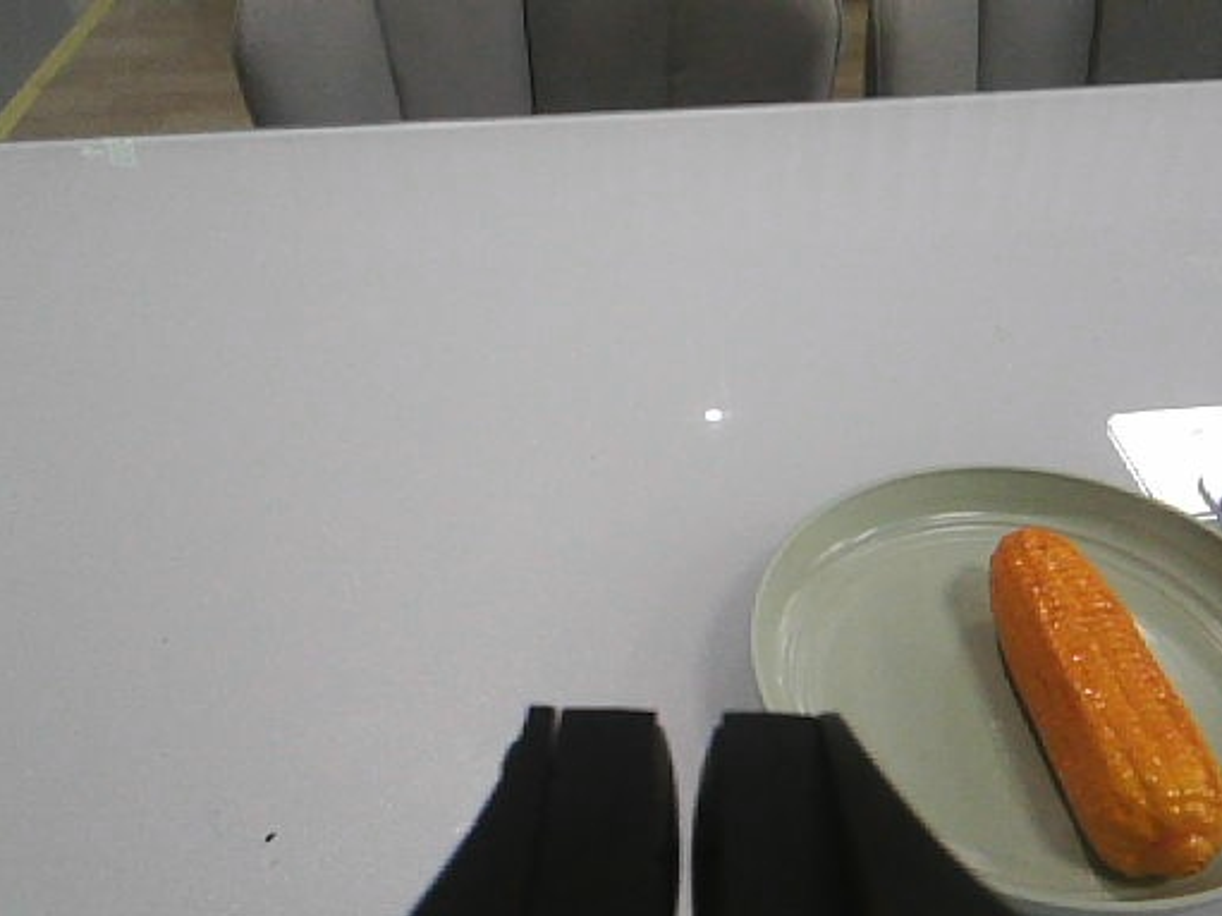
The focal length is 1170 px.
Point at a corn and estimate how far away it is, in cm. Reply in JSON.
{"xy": [1141, 776], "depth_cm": 34.0}
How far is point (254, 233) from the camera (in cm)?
70.2
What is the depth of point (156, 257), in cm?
68.0
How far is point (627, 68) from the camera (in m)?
1.055
